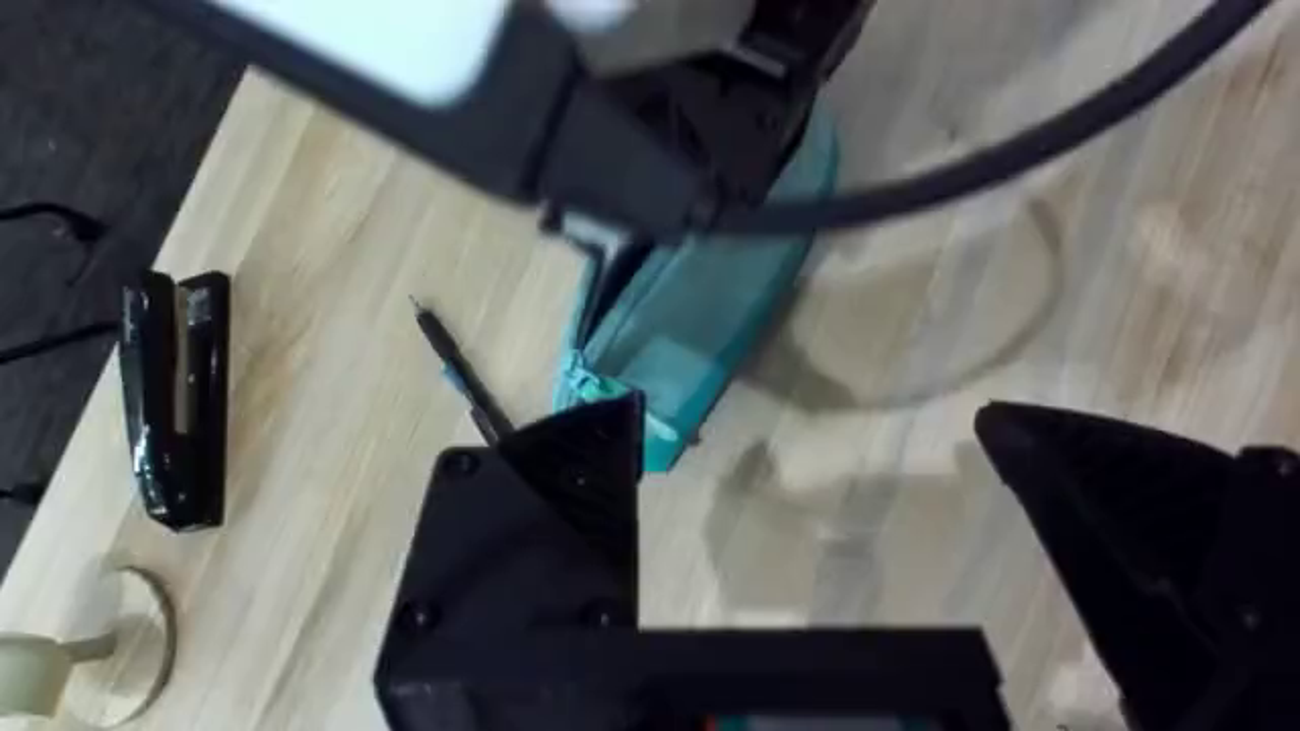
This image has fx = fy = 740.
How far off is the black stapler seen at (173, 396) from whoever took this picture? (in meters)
0.499 meters

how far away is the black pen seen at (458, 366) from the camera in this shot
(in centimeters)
46.3 centimeters

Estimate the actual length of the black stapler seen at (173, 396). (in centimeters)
16.7 centimeters

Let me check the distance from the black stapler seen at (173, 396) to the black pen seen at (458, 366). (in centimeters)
20.5 centimeters

